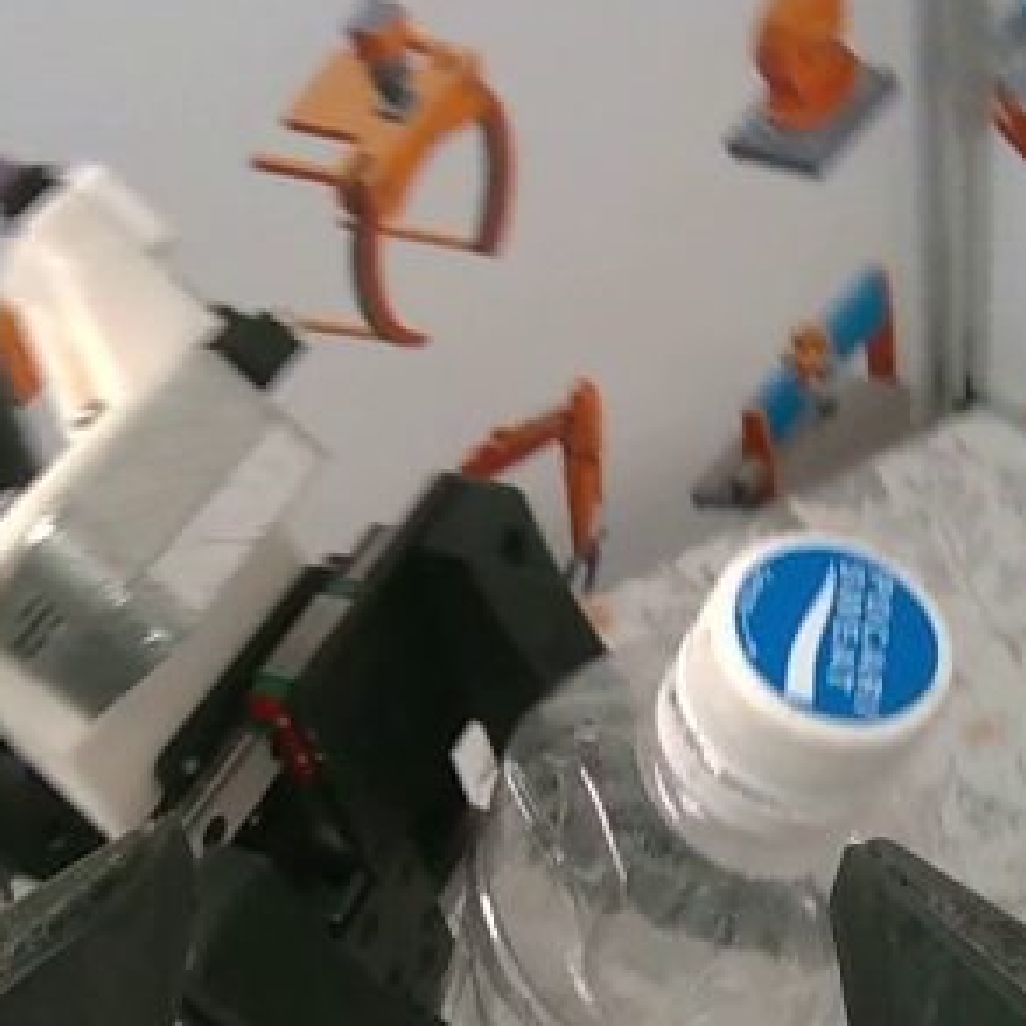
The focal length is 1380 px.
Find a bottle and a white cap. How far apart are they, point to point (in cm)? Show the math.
Bottle: at (677, 803), depth ≈ 17.3 cm
White cap: at (810, 674), depth ≈ 15.4 cm
Offset across the image ≈ 2.0 cm
Depth offset = 17.3 - 15.4 = 1.9 cm
Straight-line distance = sqrt(offset across the image^2 + depth offset^2) = sqrt(2.0^2 + 1.9^2) = 2.8 cm
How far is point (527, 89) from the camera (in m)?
0.759
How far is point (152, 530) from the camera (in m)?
0.175
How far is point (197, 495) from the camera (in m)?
0.180
